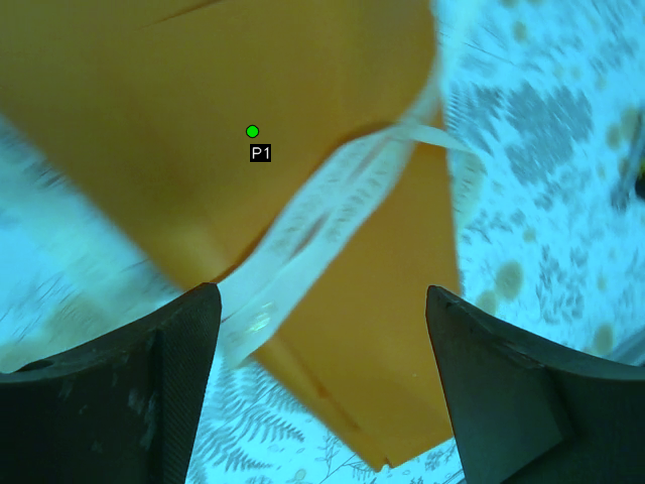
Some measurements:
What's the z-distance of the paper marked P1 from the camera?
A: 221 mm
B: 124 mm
A: 221 mm
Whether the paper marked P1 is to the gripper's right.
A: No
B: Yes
A: No
